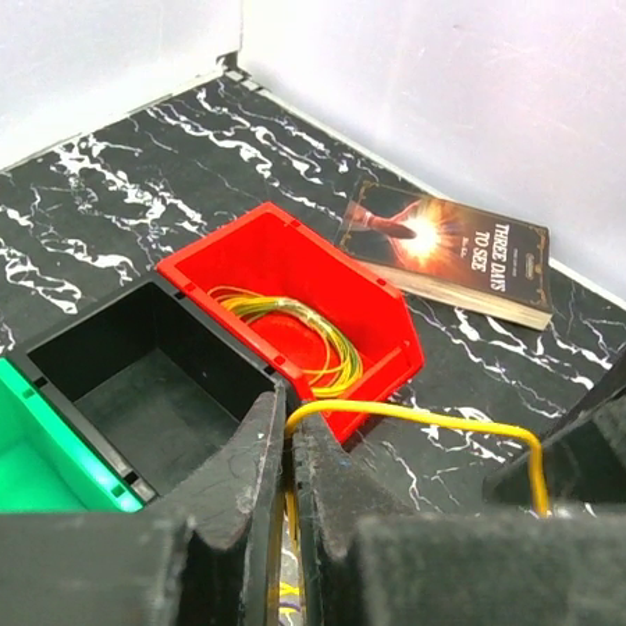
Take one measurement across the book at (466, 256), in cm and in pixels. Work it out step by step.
True size ≈ 20.8 cm
Edge pixels: (342, 221), (548, 280)
Apparent size = √((548 - 342)² + (280 - 221)²) = 214 px
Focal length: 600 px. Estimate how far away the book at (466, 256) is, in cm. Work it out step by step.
Distance from the camera = focal length × true size / apparent size = 600 × 20.8 / 214 = 58.3 cm
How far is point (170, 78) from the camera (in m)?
0.742
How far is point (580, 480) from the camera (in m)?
0.246
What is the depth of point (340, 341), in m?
0.505
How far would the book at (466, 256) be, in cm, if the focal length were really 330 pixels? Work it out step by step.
Distance from the camera = focal length × true size / apparent size = 330 × 20.8 / 214 = 32.1 cm
